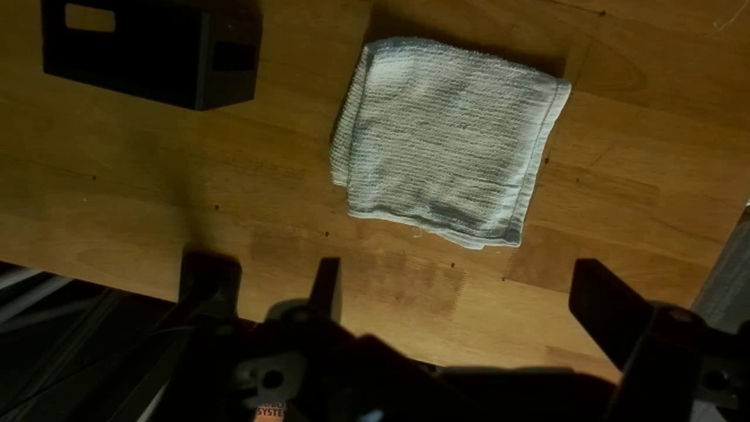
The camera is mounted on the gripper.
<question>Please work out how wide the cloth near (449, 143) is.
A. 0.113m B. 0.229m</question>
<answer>B</answer>
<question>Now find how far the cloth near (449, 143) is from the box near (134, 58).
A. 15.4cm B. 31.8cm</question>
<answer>B</answer>
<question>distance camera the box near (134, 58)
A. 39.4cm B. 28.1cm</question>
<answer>A</answer>
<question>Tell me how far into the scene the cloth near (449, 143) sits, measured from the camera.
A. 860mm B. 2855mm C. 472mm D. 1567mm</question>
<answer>C</answer>
